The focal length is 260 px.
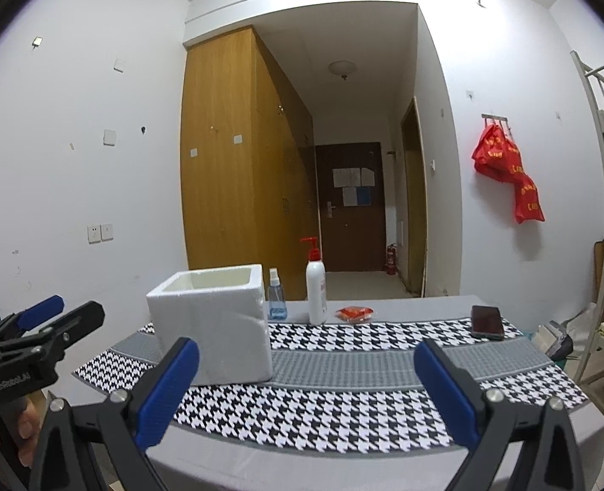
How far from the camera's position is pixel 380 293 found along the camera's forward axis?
3.014 meters

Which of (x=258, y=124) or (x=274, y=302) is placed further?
(x=258, y=124)

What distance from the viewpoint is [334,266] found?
13.832ft

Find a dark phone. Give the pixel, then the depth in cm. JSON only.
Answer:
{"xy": [486, 322], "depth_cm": 45.0}

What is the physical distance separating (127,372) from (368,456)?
449 millimetres

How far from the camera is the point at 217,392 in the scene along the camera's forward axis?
0.343m

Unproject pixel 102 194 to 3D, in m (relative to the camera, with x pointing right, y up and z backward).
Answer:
(-1.061, 0.293, -1.065)

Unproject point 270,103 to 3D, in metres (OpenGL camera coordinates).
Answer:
(-0.266, 1.204, -1.955)

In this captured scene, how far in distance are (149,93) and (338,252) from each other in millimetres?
3488

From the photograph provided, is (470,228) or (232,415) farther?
(470,228)

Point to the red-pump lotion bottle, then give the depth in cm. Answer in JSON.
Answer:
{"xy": [316, 286], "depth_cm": 56.9}

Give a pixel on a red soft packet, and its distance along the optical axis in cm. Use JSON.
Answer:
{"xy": [355, 314], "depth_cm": 57.4}

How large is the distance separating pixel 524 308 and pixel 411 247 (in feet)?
5.537

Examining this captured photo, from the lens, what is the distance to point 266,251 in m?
1.864

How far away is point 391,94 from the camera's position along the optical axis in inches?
116.68

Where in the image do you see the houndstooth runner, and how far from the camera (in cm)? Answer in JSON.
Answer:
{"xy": [348, 413], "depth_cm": 28.7}

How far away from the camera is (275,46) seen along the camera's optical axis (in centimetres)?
188.1

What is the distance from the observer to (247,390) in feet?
1.156

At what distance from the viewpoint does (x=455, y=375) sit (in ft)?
0.237

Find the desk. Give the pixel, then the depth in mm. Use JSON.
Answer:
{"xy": [263, 477], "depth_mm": 188}

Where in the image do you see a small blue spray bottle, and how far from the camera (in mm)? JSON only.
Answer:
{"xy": [277, 301], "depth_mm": 629}

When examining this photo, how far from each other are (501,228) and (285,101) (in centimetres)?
227.6

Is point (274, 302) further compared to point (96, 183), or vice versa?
point (96, 183)
